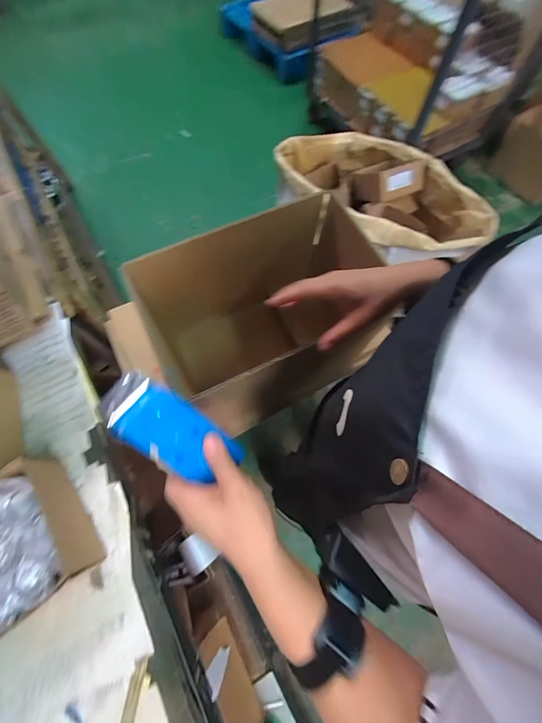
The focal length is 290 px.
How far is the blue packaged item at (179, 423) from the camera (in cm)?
29.6
